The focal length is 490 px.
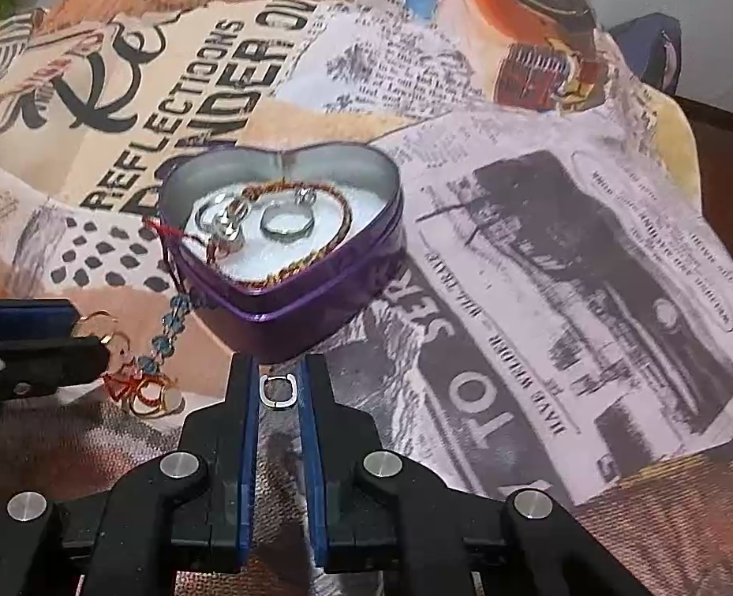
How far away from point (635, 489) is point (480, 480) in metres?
0.056

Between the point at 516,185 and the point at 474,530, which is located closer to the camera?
the point at 474,530

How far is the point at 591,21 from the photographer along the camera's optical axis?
21.33 inches

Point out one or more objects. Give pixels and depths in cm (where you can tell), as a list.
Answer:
- small silver ring [279, 391]
- beaded red-thread bracelet [171, 326]
- purple heart-shaped tin [309, 298]: 15.9 cm

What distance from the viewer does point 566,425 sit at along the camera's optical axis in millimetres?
151

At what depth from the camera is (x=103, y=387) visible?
0.526 feet

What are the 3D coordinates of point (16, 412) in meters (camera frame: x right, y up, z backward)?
(-0.123, -0.045, -0.140)

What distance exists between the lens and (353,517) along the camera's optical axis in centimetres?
7.5

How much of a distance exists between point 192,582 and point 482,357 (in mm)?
119

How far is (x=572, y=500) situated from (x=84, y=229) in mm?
244

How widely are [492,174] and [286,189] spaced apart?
0.363 feet

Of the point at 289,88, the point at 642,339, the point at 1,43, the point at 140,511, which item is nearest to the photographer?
the point at 140,511

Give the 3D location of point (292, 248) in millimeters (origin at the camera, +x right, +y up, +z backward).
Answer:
(-28, 19, -180)

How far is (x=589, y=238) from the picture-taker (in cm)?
21.6

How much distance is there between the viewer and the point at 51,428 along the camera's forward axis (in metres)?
0.143

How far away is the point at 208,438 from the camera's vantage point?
0.290 ft

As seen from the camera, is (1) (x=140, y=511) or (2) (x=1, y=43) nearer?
(1) (x=140, y=511)

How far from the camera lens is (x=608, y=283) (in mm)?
197
